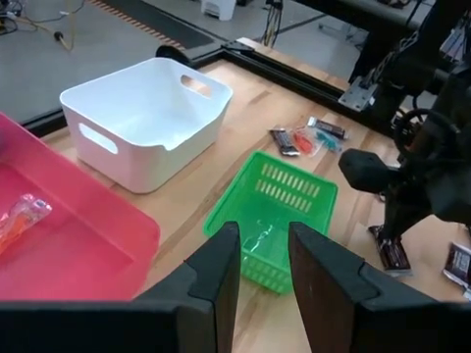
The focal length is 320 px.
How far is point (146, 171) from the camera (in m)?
0.355
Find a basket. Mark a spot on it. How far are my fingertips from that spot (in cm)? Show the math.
Where the fingertips would meet: pixel (265, 234), depth ≈ 11.0 cm
Basket: pixel (145, 116), depth ≈ 48.9 cm
Ahead = object depth - fingertip depth = 48.9 - 11.0 = 37.9 cm
Right of the fingertips ≈ -15.0 cm
Down from the fingertips ≈ -11.6 cm
Total distance = √(ahead² + right² + down²) = √(37.9² + (-15.0)² + (-11.6)²) = 42.4 cm
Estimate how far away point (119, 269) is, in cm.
30.7
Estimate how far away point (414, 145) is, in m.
0.341
